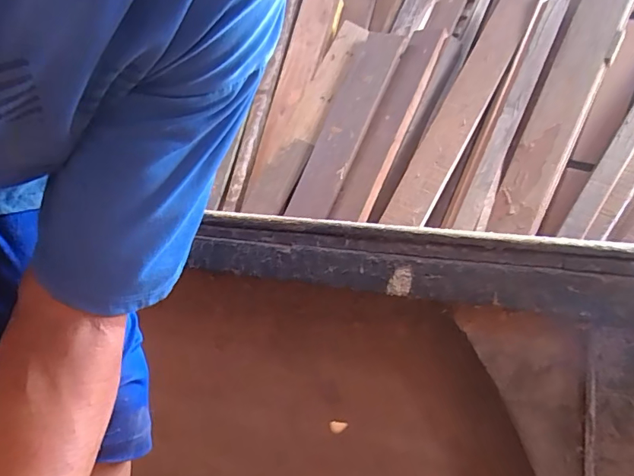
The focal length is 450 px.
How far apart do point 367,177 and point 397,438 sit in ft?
2.61

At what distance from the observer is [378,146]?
132.2cm

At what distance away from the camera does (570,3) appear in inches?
47.77

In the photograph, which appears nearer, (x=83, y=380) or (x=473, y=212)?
(x=83, y=380)

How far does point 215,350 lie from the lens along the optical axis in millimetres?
781

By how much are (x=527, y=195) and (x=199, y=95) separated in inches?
43.46

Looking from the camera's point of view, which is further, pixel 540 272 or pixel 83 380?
pixel 540 272

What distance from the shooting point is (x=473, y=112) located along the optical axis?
124.7 cm

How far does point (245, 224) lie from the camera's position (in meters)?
0.63

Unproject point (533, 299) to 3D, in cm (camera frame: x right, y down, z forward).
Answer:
(24.6, 7.0, 51.5)

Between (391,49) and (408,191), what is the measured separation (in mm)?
450

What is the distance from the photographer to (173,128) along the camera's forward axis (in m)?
0.28

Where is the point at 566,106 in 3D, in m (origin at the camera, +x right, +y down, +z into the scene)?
(0.649, -0.341, 1.177)

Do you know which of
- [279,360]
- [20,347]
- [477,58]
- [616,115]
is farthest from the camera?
[477,58]

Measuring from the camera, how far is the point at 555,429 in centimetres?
54.7

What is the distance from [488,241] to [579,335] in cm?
14.6

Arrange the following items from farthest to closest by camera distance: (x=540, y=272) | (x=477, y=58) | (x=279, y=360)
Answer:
(x=477, y=58), (x=279, y=360), (x=540, y=272)

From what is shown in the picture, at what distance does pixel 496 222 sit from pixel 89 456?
1102mm

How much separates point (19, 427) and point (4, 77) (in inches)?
9.11

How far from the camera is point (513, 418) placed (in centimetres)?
56.2

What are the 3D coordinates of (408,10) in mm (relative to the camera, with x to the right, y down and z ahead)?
(301, -749, 1491)

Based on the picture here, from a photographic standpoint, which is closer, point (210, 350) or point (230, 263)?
point (230, 263)

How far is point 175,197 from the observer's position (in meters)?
0.30
